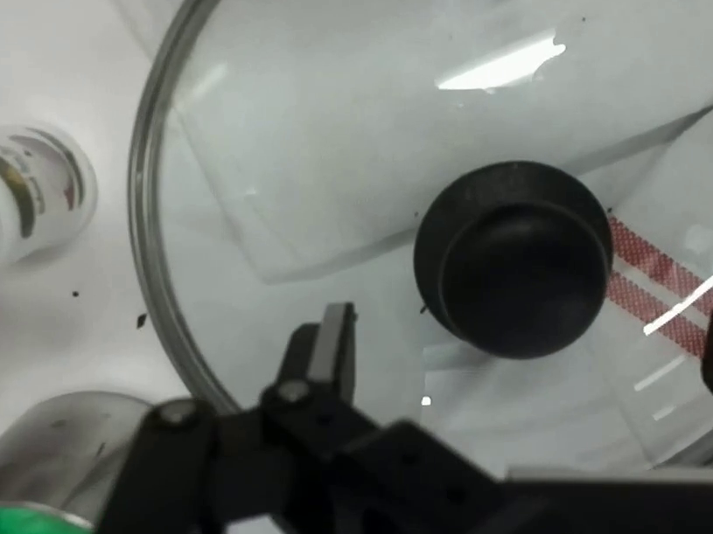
Query: Please report the distance between the lens and the spot at (470, 231). Answer in metres. Tell me briefly.
Result: It's roughly 0.168 metres from the lens.
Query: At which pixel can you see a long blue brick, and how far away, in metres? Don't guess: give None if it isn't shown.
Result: None
Query: Give a pixel on any lid, and its distance along the optical axis in metres. Don't guess: give None if it isn't shown.
Result: (519, 263), 0.166 metres
